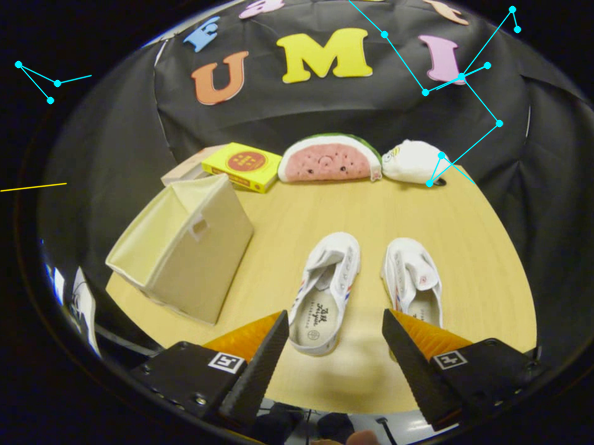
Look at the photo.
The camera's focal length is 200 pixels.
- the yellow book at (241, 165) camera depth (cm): 61.9
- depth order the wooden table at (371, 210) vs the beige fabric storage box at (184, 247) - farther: wooden table
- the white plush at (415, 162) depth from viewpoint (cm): 43.4
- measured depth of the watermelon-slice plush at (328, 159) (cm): 51.6
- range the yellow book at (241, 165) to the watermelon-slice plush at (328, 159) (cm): 28.8
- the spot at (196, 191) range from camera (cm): 40.6
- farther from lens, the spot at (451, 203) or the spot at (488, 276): spot at (451, 203)
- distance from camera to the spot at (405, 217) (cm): 39.8
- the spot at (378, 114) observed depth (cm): 62.8
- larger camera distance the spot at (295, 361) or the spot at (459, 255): spot at (459, 255)
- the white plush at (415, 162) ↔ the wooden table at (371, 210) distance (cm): 20.3
